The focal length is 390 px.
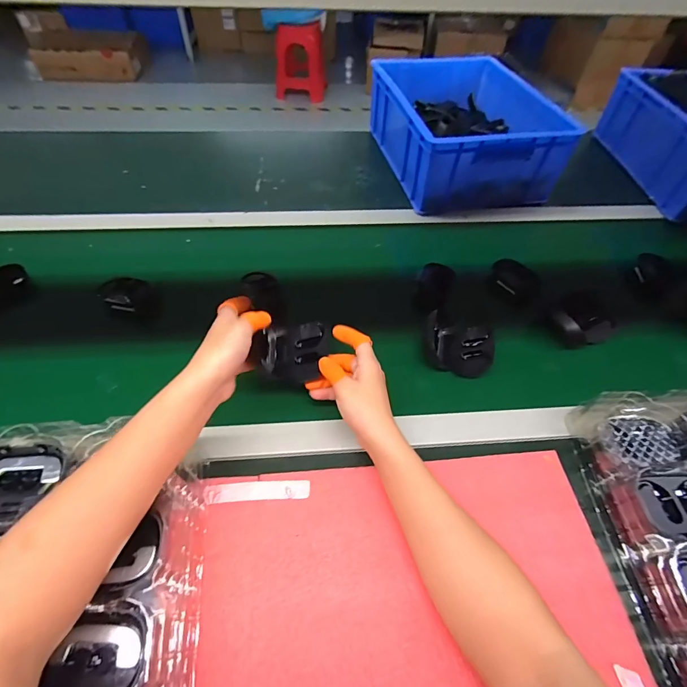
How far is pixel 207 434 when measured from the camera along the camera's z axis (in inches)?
16.61

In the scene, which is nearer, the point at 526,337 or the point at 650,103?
the point at 526,337

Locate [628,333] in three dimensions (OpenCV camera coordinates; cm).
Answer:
(54.5, -1.9, 74.5)

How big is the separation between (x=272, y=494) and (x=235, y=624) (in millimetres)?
118

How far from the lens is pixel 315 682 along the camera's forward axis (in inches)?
13.37

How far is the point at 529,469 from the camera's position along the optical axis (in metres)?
0.46

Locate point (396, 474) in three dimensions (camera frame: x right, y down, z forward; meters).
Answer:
(0.054, 0.131, 0.391)

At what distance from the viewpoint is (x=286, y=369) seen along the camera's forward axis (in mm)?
491

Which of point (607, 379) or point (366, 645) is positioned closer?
point (366, 645)

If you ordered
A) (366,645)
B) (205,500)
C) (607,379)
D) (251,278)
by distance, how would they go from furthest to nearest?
(607,379)
(251,278)
(205,500)
(366,645)

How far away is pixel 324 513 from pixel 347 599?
8.1 centimetres

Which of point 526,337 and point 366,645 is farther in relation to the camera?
point 526,337

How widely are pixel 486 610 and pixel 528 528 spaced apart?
0.13m

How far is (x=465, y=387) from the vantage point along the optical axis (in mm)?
749

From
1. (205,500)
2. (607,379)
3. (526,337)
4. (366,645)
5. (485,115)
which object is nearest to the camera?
(366,645)

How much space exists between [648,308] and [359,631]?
721 millimetres

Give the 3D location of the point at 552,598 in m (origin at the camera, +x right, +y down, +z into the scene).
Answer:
(0.208, 0.254, 0.388)

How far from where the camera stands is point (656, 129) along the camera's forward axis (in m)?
0.81

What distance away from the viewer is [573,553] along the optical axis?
0.40 meters

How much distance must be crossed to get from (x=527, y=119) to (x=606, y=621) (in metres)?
0.90

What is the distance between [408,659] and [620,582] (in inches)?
9.35

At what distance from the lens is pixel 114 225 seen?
0.70 meters

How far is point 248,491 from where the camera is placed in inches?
16.95
